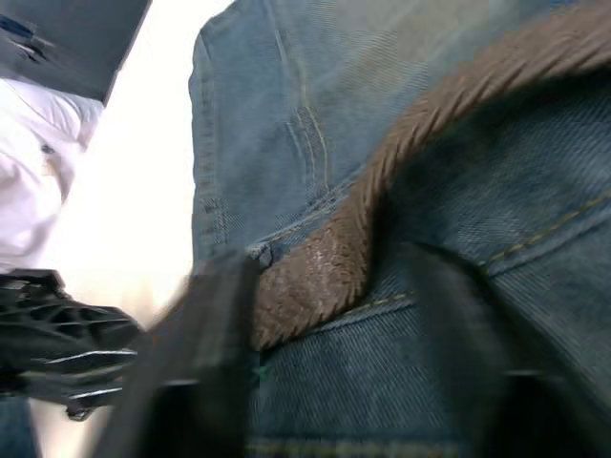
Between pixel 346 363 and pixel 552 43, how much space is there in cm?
8.8

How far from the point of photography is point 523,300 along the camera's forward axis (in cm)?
7.8

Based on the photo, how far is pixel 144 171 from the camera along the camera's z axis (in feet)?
1.11

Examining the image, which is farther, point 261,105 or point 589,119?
point 261,105

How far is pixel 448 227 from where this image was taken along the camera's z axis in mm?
95

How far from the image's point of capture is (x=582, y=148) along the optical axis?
0.08 meters

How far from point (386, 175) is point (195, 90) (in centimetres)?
23.7

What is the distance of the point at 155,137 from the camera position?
0.35 m

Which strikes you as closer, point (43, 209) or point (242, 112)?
point (242, 112)

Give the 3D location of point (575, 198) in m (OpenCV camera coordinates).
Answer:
(0.062, -0.005, 0.081)

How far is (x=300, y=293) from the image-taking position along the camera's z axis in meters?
0.11

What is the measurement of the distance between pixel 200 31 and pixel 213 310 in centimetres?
33.3

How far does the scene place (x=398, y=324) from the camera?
0.10m

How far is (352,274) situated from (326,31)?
14.4 cm

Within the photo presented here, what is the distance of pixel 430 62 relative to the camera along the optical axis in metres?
0.13

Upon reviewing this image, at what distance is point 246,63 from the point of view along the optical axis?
0.25m

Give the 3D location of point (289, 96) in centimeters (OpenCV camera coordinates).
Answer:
(-0.6, -6.5, 19.4)

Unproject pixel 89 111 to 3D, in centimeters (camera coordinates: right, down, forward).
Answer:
(-52.7, -26.9, 89.9)

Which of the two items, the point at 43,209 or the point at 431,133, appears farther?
the point at 43,209

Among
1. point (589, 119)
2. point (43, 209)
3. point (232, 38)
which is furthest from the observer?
point (43, 209)

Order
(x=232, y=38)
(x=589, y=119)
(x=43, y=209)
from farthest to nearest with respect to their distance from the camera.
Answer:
(x=43, y=209) → (x=232, y=38) → (x=589, y=119)

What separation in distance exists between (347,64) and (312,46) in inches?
1.50

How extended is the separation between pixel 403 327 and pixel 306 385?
0.111ft
